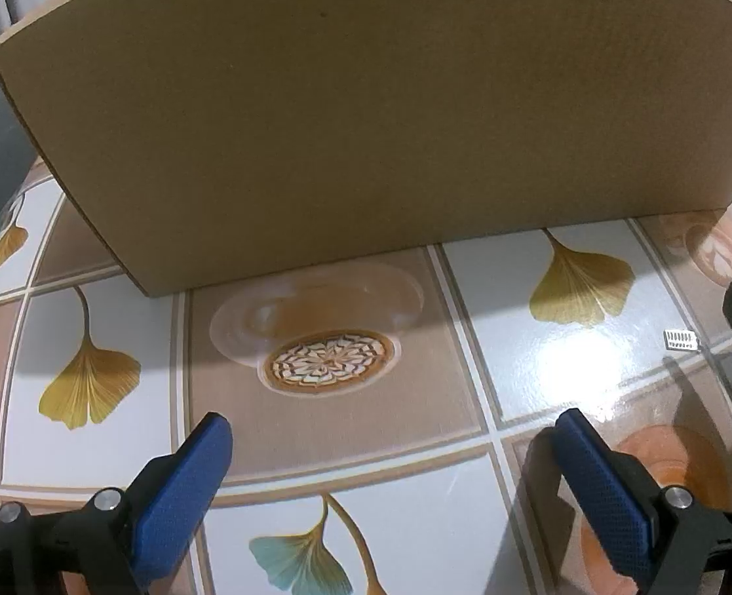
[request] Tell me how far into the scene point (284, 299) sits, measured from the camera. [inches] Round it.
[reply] The depth is 6 inches.
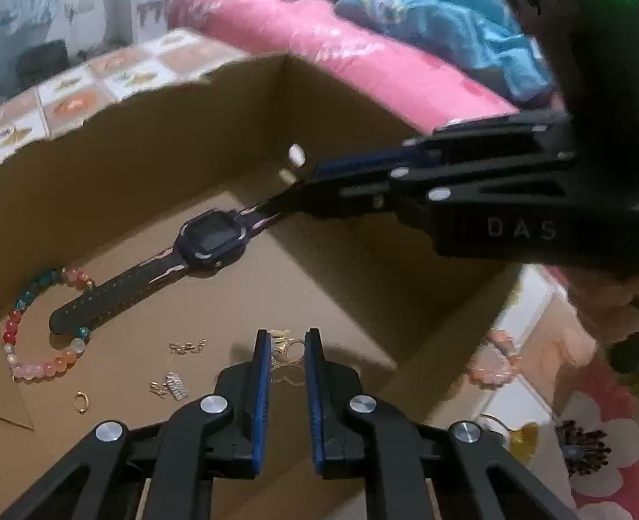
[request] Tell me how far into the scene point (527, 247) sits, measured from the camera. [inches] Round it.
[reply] The depth is 3 inches.
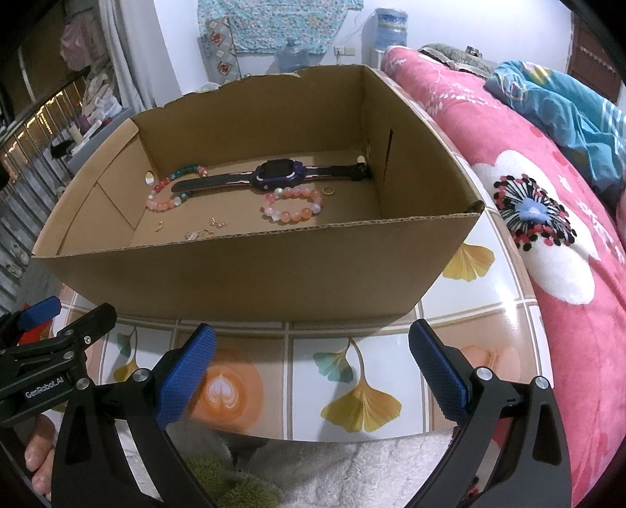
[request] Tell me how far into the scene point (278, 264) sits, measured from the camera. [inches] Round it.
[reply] The depth is 4 inches.
